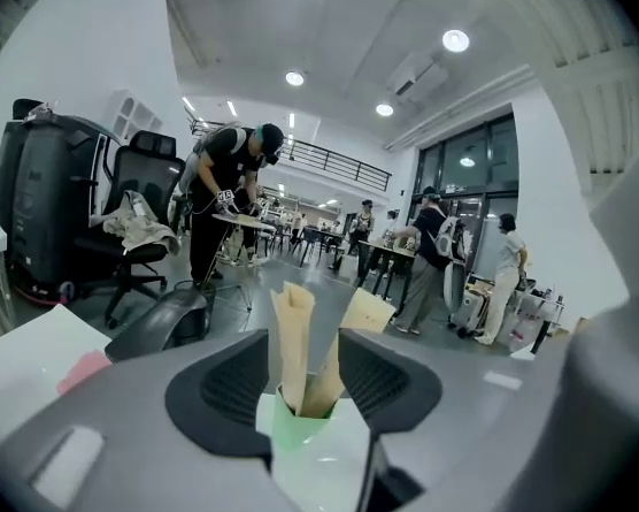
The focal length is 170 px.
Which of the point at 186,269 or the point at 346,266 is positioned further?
the point at 346,266

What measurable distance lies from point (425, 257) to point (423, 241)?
156 mm

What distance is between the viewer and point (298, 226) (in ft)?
18.28

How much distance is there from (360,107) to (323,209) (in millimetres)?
3995

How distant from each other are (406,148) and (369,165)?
1.51 m

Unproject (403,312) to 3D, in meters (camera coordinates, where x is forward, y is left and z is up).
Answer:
(1.639, -0.853, -0.572)

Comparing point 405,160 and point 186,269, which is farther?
point 405,160

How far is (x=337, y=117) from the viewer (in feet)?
17.45

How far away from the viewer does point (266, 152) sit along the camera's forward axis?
1071 millimetres

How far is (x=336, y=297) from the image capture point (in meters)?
2.15

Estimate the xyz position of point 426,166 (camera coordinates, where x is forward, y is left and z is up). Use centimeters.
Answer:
(478.1, -353.2, 286.5)

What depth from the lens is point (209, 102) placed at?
15.799 ft

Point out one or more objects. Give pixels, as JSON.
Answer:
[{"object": "cup", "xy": [306, 423]}, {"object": "wrapped toothbrushes", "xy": [291, 339]}]

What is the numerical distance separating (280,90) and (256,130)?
5.90 meters

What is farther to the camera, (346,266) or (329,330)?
(346,266)

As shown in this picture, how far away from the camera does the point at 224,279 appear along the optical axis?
1.68 m

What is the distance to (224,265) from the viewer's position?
204.6 cm

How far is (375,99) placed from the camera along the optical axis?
4317mm
